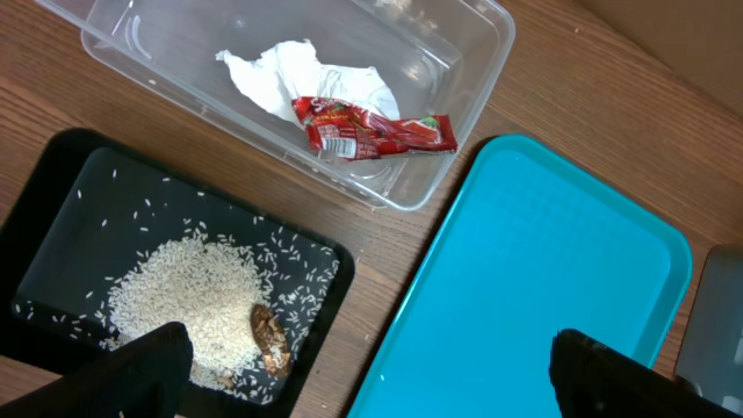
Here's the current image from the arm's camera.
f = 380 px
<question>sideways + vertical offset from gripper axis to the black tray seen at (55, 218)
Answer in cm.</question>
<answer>Move 27.7 cm left and 7.8 cm down.</answer>
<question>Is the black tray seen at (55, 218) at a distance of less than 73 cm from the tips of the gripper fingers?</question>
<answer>Yep</answer>
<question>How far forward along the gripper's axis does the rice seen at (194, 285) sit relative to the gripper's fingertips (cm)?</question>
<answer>The rice seen at (194, 285) is 21.0 cm ahead.</answer>
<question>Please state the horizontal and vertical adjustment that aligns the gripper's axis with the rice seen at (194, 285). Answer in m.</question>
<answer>It's 0.165 m left and 0.143 m down in the gripper's frame.</answer>
